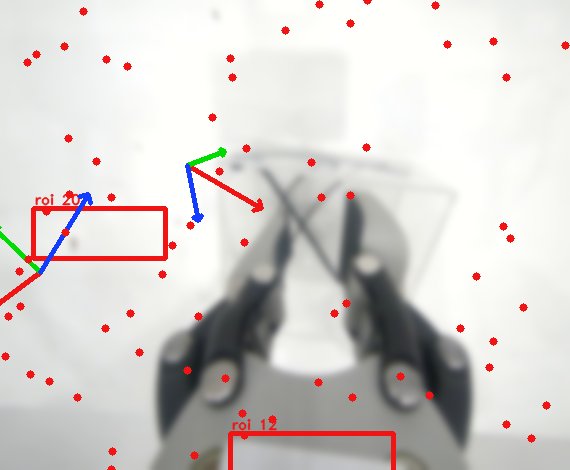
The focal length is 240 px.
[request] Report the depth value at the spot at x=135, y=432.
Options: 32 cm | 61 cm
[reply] 32 cm
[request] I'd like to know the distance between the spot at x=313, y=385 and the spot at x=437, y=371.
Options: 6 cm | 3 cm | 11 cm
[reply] 3 cm
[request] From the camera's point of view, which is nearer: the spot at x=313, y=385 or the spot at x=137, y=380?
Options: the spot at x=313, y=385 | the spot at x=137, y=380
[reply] the spot at x=313, y=385
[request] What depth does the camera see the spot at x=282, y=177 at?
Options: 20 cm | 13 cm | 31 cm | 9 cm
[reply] 13 cm
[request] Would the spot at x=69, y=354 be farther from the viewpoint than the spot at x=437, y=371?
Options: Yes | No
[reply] Yes
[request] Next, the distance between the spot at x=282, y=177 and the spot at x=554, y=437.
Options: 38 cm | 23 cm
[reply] 38 cm
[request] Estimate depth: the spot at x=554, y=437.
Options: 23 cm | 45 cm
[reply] 23 cm
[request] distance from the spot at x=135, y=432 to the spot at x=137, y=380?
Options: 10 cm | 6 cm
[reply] 10 cm
